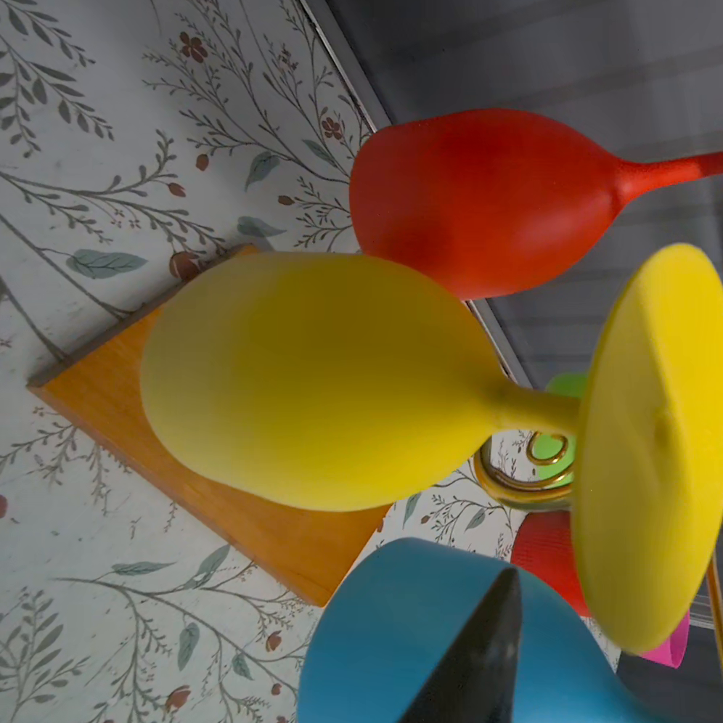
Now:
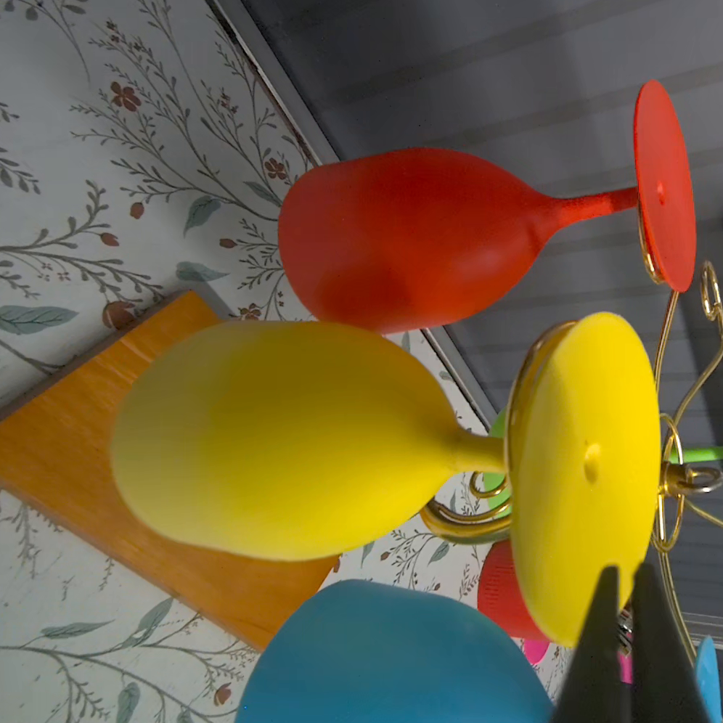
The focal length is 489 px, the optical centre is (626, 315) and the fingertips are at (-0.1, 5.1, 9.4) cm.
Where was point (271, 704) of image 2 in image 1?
[337, 653]
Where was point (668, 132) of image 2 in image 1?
out of view
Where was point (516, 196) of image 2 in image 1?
[594, 159]
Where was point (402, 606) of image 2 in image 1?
[463, 566]
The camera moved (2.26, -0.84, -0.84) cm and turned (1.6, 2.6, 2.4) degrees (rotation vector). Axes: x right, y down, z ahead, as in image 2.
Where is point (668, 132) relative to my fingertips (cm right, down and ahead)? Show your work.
In image 1: out of view, so can't triangulate
Depth: about 19.9 cm
Right of the camera: about 1.7 cm
Down from the camera: about -7.0 cm
From the fingertips = (right, down, depth) - fingertips = (1.7, -7.0, 19.9) - (-0.1, 5.1, 9.4) = (1.8, -12.1, 10.5) cm
If I closed now, would that point be between the fingertips? no
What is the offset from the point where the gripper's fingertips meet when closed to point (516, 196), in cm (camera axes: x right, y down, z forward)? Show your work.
In image 1: (594, 159)
Lens distortion: small
Corrected for the turn = (594, 159) rotated by (-1.6, -2.6, -2.4) degrees = (566, 175)
Disparity in x = 566 - 516 = 50 px
Pixels from centre = 566 - 626 = -60 px
Depth = (focal length * move right - pixels from centre * move ahead) / disparity = (489 * 2.26 - (-60) * (-0.84)) / 50 = (1105.14 - 50.4) / 50 = 1054.74 / 50 = 21.1 cm
Right of the camera: about -4.8 cm
Down from the camera: about -4.8 cm
From the fingertips = (right, down, depth) - fingertips = (-4.8, -4.8, 21.1) - (-0.1, 5.1, 9.4) = (-4.7, -9.9, 11.7) cm
If I closed now, would that point be between the fingertips? no
